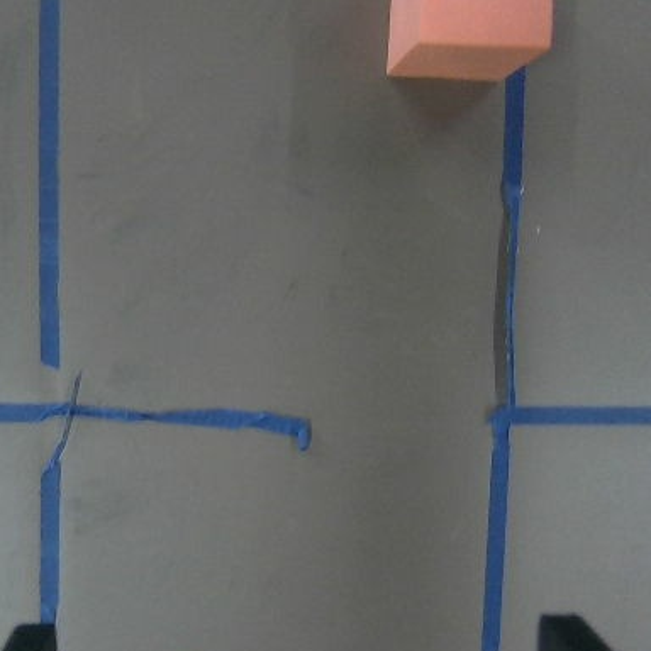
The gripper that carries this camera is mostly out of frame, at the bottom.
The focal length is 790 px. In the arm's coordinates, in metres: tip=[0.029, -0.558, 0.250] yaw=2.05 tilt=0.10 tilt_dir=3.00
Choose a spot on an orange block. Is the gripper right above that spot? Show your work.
Orange block: at (470, 19)
Spot straight below the gripper: (233, 454)
Gap right in the picture ≈ 0.105 m
Gap up in the picture ≈ 0.197 m
Picture right, in the arm's axes = (cos(yaw), sin(yaw)) = (cos(2.05), sin(2.05)) = (-0.461, 0.887)
Picture up, in the arm's axes = (-sin(yaw), cos(yaw)) = (-0.887, -0.461)
Move = gap right × picture right + gap up × picture up = 0.105 × (-0.461, 0.887) + 0.197 × (-0.887, -0.461) = (-0.223, 0.002) m
New position = tip + move = (0.029, -0.558) + (-0.223, 0.002) = (-0.194, -0.556) m
Distance to move = √((-0.223)² + 0.002²) = 0.223 m
Lined up (within 0.02 m)? 0.223 ≥ 0.02, so no
